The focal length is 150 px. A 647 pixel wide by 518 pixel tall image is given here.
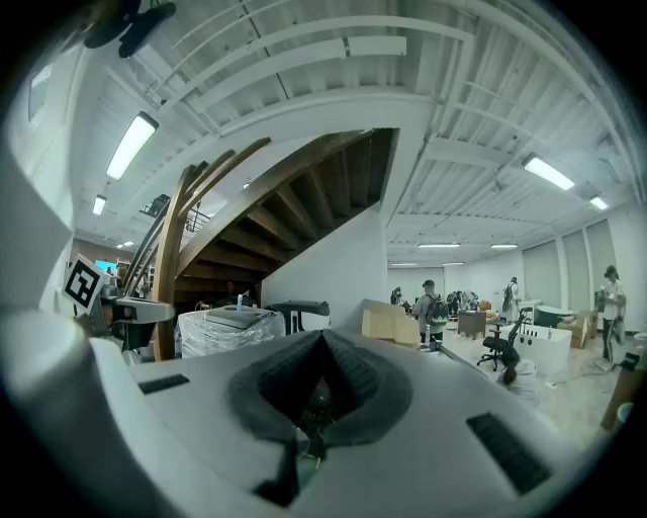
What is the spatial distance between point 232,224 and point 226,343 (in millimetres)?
757

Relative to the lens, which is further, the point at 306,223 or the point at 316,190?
the point at 306,223

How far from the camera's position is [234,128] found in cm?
80.9

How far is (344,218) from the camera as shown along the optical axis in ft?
6.667

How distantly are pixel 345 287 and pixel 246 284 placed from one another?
1.450 metres

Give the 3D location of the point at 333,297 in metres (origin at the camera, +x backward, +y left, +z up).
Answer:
(-1.964, -0.126, -0.546)

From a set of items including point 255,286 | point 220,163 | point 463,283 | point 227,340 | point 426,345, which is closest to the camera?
point 227,340

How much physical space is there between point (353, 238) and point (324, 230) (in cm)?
41.4

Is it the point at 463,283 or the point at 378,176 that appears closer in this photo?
the point at 378,176

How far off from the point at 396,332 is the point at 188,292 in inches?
87.13

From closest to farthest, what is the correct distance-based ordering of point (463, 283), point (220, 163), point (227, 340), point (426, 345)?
point (227, 340) → point (220, 163) → point (426, 345) → point (463, 283)

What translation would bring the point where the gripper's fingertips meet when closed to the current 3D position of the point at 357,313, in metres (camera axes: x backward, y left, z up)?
(-1.789, -0.448, -0.685)

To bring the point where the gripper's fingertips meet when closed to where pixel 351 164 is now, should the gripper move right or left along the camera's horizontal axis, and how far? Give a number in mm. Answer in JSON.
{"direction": "right", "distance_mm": 257}

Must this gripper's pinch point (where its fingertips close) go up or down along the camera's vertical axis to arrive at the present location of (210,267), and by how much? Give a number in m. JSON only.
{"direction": "down", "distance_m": 0.059}

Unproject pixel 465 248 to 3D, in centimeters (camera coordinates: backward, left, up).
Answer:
(-332.3, -393.3, 22.5)

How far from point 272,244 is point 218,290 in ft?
2.918

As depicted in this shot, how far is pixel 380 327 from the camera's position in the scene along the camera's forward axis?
4.065ft

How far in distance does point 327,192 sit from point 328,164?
1.300 feet

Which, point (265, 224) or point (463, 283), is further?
point (463, 283)

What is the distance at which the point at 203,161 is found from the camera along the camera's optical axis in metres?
1.054

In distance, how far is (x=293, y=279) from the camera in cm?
207.9

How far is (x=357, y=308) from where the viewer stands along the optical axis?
1907 millimetres

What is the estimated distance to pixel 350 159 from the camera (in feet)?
3.858

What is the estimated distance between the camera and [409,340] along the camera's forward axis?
113.1 cm

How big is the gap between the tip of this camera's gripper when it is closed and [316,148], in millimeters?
1124

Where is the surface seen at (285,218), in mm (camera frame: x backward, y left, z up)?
(-1406, 361, 367)

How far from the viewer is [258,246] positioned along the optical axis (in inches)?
58.06
